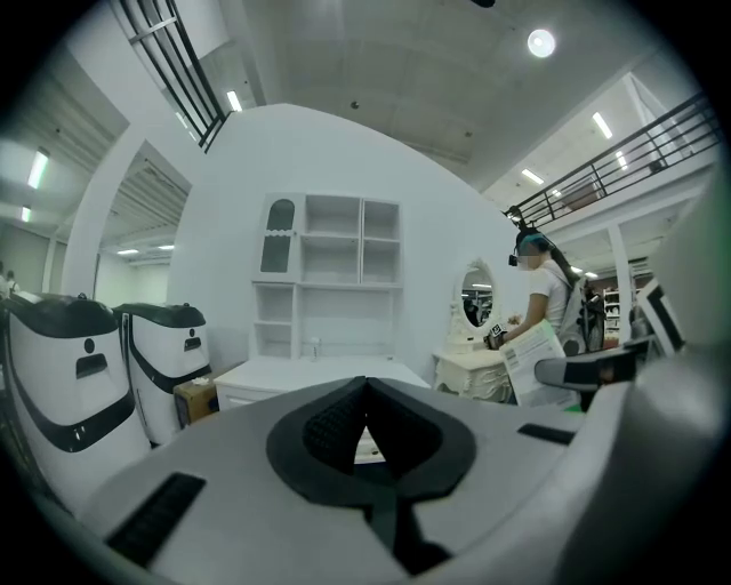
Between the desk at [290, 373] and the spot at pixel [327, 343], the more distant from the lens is the spot at pixel [327, 343].
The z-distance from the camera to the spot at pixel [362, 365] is 41.8 in.
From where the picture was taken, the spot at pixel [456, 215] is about 61.1 in away.
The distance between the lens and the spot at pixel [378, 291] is 54.2 in.
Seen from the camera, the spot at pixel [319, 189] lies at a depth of 53.9 in.
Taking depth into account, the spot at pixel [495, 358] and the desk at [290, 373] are 55.0 in apart.
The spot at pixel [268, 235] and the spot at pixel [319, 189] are 26.3 in apart.
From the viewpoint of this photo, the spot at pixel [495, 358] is 41.9 in away.
